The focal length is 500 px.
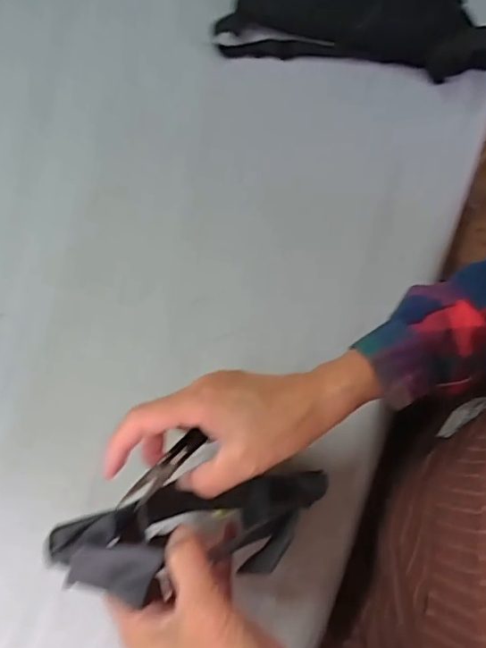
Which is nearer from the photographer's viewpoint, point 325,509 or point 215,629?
point 215,629

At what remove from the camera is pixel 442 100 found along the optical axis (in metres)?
0.615

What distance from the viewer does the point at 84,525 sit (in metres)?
0.296

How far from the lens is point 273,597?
1.186 feet

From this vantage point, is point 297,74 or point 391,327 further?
point 297,74

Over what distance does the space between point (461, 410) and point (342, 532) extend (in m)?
0.150

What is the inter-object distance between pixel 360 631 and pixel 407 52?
60.2 cm

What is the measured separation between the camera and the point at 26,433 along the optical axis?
0.424 meters

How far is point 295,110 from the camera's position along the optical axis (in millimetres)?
638

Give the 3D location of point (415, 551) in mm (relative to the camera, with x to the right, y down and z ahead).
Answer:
(124, 162, 350)

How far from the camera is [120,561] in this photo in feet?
0.954

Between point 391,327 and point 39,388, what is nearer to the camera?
point 391,327

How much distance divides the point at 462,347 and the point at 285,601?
0.222 meters

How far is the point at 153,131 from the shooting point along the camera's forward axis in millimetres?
987

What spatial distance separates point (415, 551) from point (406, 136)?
1.759 ft

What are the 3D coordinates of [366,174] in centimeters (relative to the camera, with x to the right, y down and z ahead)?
(18.6, -22.3, 74.2)

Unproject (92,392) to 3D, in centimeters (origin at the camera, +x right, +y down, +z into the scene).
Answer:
(-13.3, 6.1, 45.7)

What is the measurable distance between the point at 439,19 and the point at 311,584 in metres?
0.626

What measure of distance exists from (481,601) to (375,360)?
144 mm

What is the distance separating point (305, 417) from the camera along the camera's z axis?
30.6 centimetres

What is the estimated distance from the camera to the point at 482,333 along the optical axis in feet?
1.084

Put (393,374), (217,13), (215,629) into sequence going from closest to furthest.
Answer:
(215,629)
(393,374)
(217,13)

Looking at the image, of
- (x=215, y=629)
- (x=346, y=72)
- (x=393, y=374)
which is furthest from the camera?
(x=346, y=72)
